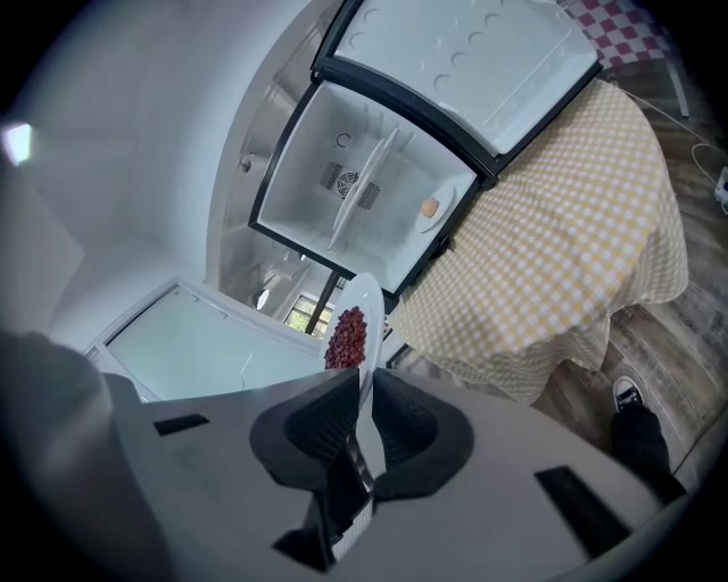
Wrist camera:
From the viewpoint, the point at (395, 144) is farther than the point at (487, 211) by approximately 83 millimetres.
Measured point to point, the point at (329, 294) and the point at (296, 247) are 1125 millimetres apart.
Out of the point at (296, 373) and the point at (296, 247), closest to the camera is the point at (296, 247).
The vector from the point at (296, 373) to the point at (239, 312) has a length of 763 millimetres.
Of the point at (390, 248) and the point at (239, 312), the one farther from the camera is the point at (239, 312).
